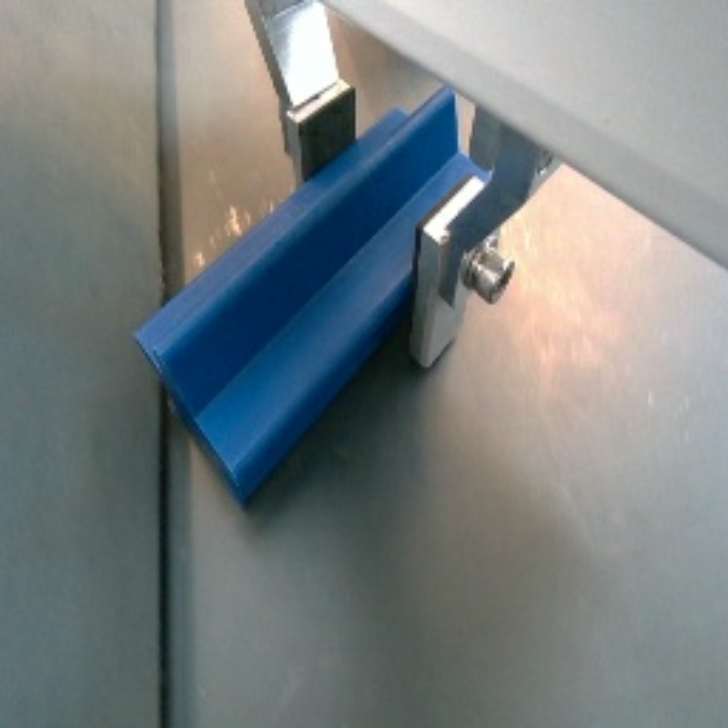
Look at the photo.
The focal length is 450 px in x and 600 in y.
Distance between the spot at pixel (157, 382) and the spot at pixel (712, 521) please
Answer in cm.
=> 15.6 centimeters.
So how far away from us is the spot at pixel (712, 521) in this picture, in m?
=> 0.118 meters.
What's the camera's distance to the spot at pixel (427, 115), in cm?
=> 15.8 centimeters.
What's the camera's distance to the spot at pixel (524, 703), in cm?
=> 10.1 centimeters.
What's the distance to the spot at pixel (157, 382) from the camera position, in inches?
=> 5.0 inches.
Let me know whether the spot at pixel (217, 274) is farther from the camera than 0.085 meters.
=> Yep.
